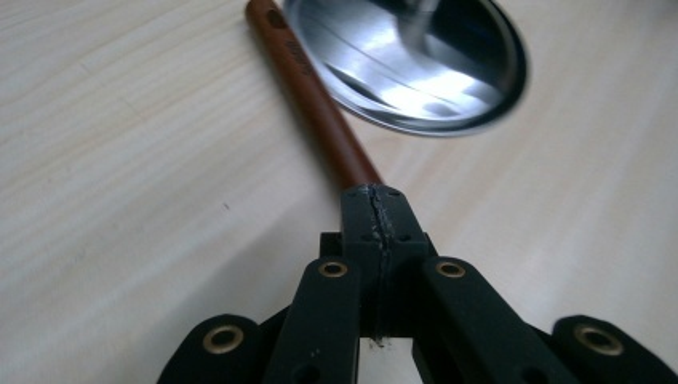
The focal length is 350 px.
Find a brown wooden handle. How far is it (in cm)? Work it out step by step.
Position in the image: (315, 103)
Opposite edges: (296, 102), (322, 87)
Span in the image = √((322 - 296)² + (102 - 87)²) = 30 px
Actual span ≈ 1.4 cm
Distance = focal length · actual span / span in the image = 350 · 1.4 / 30 = 16.3 cm
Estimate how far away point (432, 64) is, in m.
0.187
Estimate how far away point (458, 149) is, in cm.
17.1
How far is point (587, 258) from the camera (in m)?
0.157
